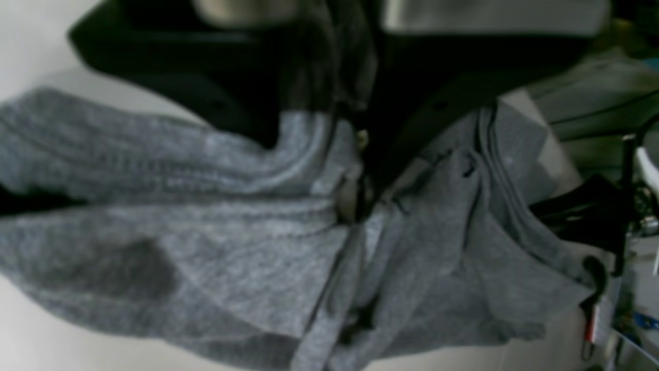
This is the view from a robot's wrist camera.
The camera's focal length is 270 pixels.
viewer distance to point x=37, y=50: 9.4 centimetres
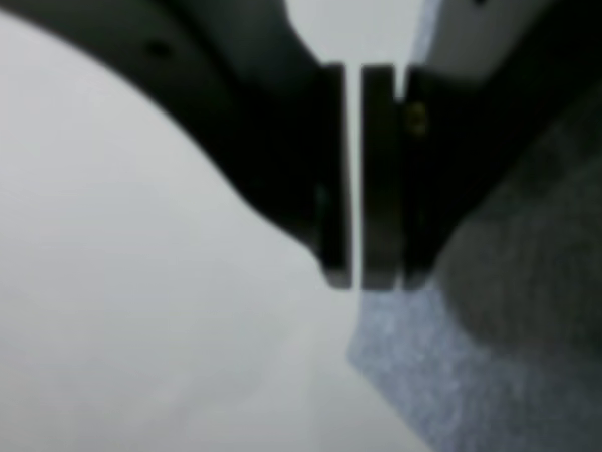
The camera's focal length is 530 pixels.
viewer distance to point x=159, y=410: 24.9 centimetres
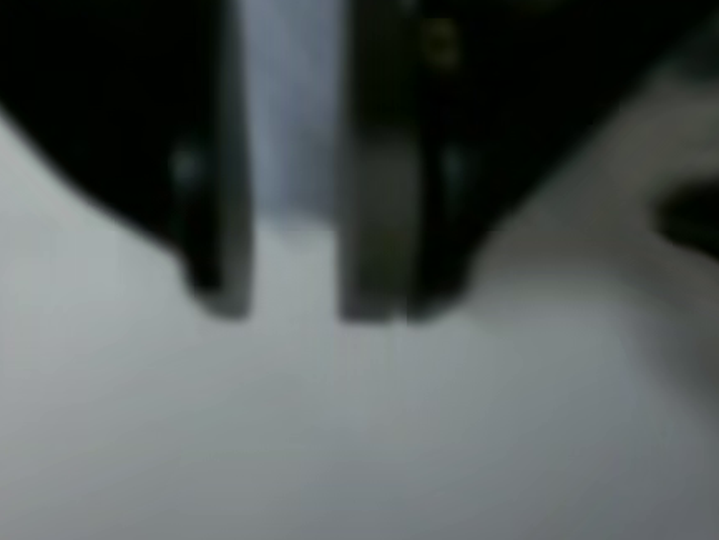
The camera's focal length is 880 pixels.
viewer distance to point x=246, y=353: 37.3 centimetres
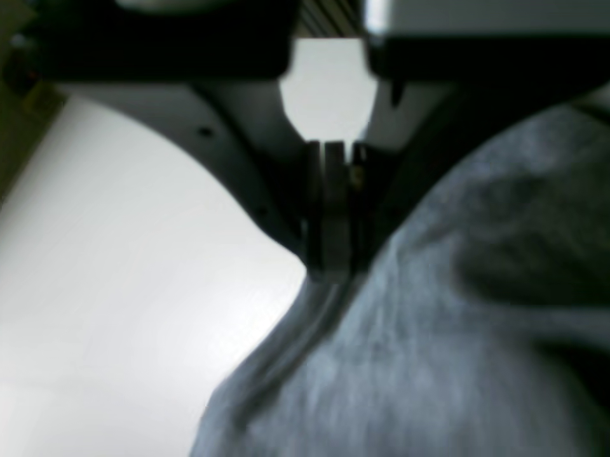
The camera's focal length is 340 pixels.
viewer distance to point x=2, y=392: 39.9 centimetres
